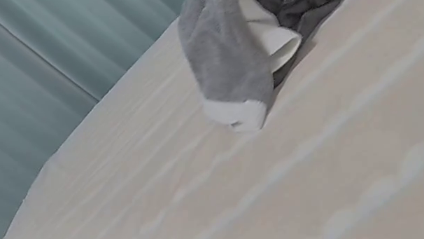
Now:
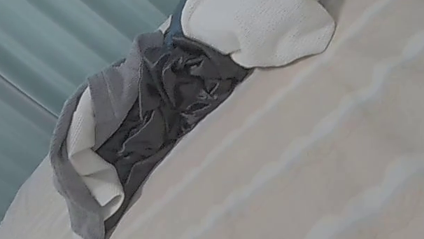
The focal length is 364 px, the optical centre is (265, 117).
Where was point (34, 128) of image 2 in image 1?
[61, 106]
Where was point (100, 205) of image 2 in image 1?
[267, 54]
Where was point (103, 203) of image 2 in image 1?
[272, 51]
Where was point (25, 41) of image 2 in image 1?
[56, 9]
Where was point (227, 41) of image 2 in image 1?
out of view
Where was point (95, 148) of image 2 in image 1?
out of view
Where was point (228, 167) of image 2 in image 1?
out of view
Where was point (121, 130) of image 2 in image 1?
out of view
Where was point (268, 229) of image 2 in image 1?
out of view
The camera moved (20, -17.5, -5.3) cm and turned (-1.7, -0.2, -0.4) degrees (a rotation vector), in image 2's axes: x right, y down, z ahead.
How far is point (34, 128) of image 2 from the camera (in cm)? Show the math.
Match in image 1: (61, 106)
Lens distortion: too large to triangulate
Depth ≈ 175.9 cm
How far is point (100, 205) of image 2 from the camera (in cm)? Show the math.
Match in image 1: (267, 54)
Lens distortion: too large to triangulate
Depth ≈ 40.1 cm
